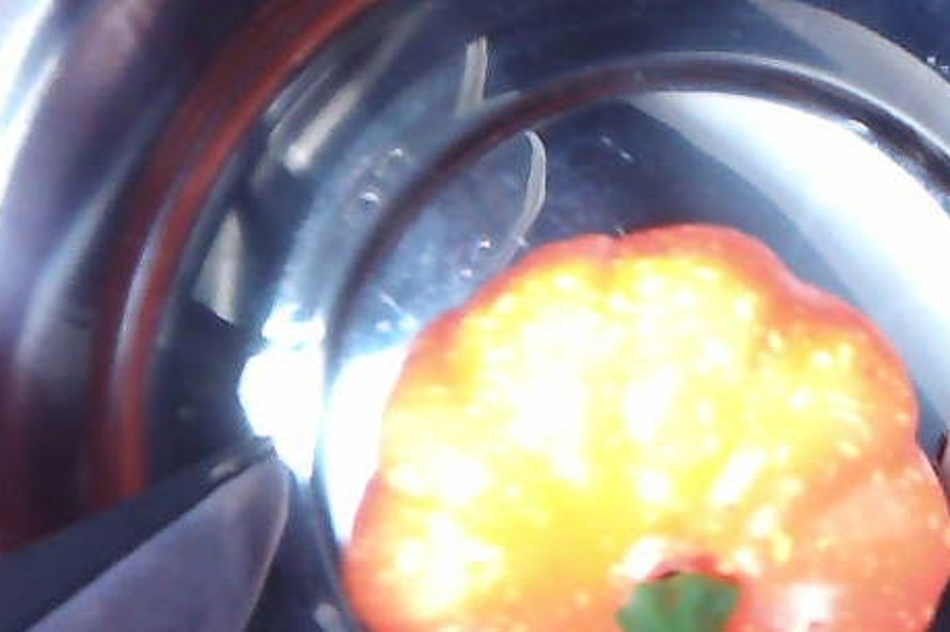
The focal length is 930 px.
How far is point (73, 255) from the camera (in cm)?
11.4
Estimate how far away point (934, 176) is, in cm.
15.5
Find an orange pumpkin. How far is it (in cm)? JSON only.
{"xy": [639, 407], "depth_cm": 9.9}
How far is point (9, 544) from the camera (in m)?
0.108
